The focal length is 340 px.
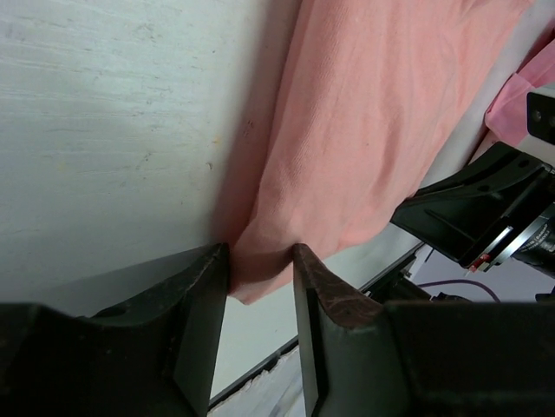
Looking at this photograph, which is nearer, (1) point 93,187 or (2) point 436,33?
(1) point 93,187

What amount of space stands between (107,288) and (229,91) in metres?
0.076

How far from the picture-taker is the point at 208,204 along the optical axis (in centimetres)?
12.9

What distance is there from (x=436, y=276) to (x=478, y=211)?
57.9 centimetres

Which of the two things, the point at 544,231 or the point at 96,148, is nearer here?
the point at 96,148

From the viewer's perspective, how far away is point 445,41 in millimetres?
183

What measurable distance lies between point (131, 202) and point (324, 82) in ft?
0.255

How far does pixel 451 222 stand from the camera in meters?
0.286

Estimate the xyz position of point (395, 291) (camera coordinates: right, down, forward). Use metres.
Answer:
(0.193, 0.123, 0.528)

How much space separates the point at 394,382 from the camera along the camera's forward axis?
38mm

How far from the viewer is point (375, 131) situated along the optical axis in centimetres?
17.7

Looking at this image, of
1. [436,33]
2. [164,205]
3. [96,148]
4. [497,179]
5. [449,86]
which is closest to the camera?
[96,148]

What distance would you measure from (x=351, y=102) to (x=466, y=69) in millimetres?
128

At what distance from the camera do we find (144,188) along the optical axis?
103mm

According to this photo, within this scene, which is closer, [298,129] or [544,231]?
[298,129]

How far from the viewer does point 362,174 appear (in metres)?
0.189

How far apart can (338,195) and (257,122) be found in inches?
2.90

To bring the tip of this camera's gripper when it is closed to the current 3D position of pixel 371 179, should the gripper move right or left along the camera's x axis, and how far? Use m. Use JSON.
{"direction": "right", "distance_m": 0.066}

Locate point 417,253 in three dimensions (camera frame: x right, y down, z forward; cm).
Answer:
(27.2, 7.6, 62.8)

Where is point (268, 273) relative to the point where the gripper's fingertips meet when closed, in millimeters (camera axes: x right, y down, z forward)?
(4, 13, 18)

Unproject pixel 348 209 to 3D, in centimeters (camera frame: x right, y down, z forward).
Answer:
(4.6, -0.1, 20.1)

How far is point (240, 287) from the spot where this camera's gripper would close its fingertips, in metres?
0.029

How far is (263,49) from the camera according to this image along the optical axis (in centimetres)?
10.8

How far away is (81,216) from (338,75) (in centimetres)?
9.8

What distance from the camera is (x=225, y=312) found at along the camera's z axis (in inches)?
7.40

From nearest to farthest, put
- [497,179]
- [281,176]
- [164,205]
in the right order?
[164,205], [281,176], [497,179]

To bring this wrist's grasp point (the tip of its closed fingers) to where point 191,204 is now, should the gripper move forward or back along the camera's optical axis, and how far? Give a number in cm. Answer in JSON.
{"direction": "back", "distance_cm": 2.7}
